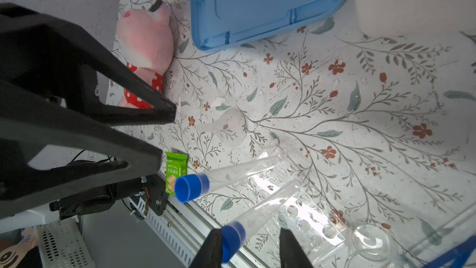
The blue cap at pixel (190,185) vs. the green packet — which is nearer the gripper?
The blue cap

